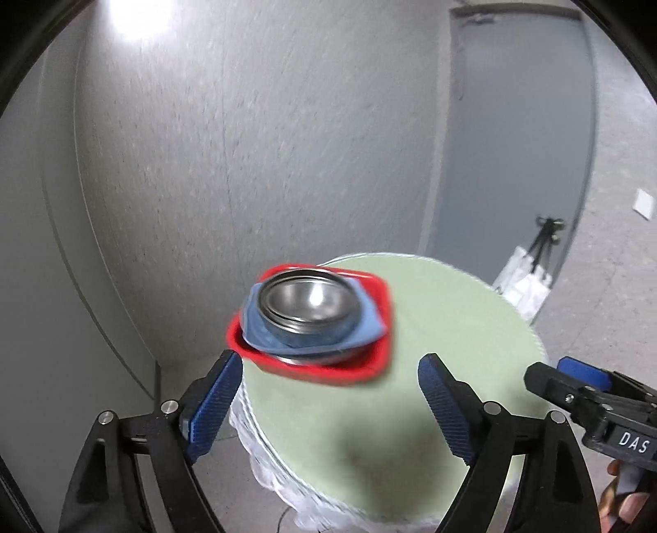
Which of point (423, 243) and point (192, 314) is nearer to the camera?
point (192, 314)

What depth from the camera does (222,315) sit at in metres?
1.321

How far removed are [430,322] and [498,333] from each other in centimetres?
14.2

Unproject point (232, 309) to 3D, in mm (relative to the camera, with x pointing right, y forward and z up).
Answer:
(-526, 1320, -148)

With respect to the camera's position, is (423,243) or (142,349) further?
(423,243)

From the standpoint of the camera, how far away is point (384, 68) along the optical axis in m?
0.801

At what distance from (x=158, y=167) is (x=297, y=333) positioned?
0.909 m

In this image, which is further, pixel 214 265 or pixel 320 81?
pixel 214 265

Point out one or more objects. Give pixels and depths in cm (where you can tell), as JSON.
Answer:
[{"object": "grey door", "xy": [513, 123], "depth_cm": 75.0}, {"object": "white bag", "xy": [522, 287], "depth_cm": 83.2}, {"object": "blue plate", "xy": [370, 322]}, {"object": "round green table", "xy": [444, 328], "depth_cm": 40.9}, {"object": "red square dish", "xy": [378, 361], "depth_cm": 29.3}, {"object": "black tripod", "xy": [548, 234]}]

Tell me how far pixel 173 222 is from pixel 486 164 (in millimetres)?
1477

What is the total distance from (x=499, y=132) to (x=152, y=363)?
2296mm

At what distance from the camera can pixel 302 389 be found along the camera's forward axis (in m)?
0.309

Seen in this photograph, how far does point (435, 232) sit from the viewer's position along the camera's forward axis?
1.513m

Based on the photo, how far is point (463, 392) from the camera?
85mm

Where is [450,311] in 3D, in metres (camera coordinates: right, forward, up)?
(0.227, 0.436, -0.054)

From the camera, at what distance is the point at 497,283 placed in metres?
1.078

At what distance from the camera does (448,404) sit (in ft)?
0.282

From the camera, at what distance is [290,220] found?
3.717 feet
